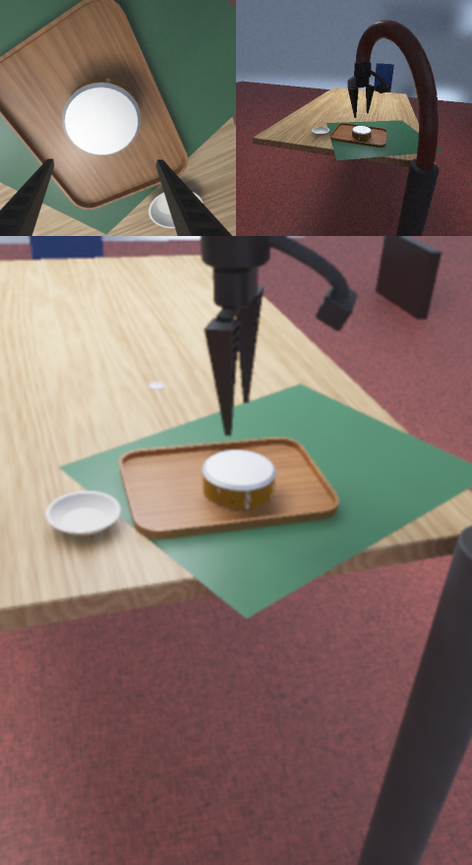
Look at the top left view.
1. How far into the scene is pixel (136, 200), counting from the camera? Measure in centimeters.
roughly 29.2 centimeters
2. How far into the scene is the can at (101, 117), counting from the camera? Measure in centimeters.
roughly 19.6 centimeters
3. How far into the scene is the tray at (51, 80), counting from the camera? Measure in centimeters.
roughly 21.3 centimeters
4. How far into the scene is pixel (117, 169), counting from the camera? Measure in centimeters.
roughly 26.5 centimeters
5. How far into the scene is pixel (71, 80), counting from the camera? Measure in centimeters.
roughly 21.4 centimeters
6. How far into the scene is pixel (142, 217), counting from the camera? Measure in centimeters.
roughly 30.8 centimeters
